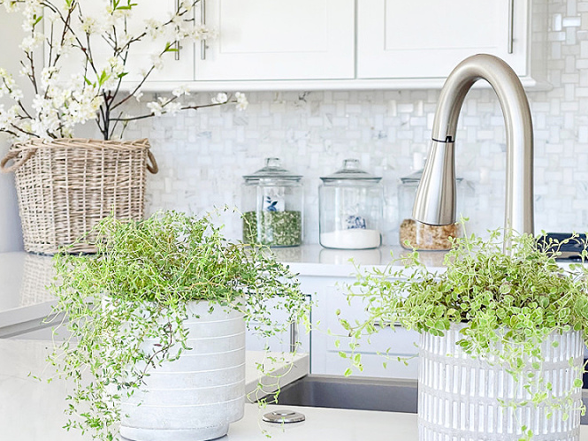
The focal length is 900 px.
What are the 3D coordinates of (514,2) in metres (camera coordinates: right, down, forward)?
(0.64, -0.63, 2.60)

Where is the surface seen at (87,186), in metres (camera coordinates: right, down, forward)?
(-0.66, -0.11, 2.86)

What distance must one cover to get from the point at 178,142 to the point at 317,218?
1.98 feet

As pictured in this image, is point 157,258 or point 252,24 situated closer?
point 157,258

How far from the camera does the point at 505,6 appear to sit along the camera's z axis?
2613 mm

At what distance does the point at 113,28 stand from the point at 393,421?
220cm

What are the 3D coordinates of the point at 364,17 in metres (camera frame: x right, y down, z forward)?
(0.22, -0.62, 2.75)

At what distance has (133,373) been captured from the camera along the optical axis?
89 centimetres

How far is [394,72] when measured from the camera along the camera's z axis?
2.74 m

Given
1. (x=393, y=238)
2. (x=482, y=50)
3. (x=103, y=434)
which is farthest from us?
(x=393, y=238)

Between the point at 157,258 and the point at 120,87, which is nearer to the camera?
the point at 157,258

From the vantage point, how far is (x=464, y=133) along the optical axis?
3.04m

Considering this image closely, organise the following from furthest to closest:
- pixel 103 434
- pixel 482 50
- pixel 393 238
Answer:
pixel 393 238 → pixel 482 50 → pixel 103 434

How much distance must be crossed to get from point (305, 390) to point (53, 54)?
207 centimetres

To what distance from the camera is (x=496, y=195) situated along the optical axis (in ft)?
9.93

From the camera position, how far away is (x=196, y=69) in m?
2.93

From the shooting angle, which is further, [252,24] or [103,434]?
[252,24]

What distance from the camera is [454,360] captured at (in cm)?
82

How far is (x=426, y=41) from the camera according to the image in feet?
8.86

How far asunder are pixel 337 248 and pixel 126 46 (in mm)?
959

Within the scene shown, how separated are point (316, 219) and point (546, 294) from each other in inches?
95.6

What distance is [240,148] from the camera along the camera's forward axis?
3273 mm

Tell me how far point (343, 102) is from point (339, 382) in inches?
74.3
